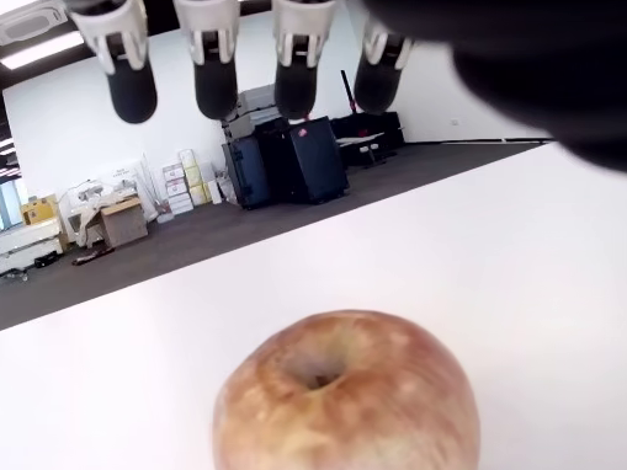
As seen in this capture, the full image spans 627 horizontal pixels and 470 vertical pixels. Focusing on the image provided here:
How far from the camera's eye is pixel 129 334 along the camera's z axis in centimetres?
42.3

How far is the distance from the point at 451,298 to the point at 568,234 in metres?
0.137

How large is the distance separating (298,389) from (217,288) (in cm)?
38.5

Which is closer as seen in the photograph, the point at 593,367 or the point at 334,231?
the point at 593,367

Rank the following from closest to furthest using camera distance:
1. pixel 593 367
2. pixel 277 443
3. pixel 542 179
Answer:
1. pixel 277 443
2. pixel 593 367
3. pixel 542 179

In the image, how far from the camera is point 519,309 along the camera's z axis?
28.8 centimetres

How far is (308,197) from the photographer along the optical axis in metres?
4.383

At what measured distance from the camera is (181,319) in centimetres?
43.0

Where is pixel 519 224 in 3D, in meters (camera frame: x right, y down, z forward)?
(0.188, -0.010, 0.442)

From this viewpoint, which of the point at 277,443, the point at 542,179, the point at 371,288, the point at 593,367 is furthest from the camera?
the point at 542,179

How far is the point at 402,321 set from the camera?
140 millimetres

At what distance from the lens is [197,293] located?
0.495 m

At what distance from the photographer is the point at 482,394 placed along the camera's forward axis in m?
0.217

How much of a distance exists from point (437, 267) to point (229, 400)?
0.289 m

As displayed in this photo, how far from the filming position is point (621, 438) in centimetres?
15.2

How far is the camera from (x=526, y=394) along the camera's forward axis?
0.674 ft

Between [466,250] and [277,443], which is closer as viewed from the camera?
[277,443]

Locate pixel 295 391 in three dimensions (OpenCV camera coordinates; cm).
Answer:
(-0.4, 3.8, 12.2)

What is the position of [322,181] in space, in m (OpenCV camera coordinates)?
(0.075, -0.454, 4.388)

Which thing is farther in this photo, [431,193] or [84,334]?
[431,193]

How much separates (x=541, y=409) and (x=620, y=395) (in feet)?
0.123

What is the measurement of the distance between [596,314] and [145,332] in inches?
13.66

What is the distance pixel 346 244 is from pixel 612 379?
363 millimetres
